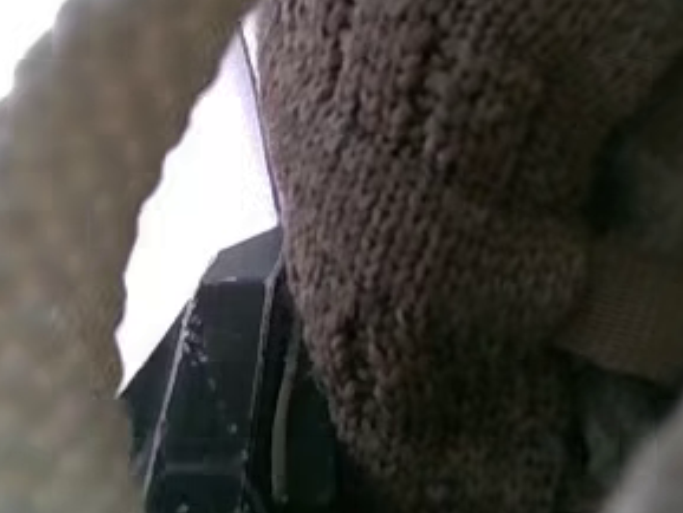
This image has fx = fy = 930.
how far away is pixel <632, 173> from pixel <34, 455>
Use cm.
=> 4.4
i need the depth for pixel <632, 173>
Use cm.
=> 6.2
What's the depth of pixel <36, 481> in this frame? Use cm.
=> 6.5
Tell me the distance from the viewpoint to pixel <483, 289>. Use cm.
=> 6.1
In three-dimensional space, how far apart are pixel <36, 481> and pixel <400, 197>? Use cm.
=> 3.1
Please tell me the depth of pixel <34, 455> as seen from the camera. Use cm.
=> 6.5
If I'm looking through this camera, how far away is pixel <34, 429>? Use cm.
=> 6.5
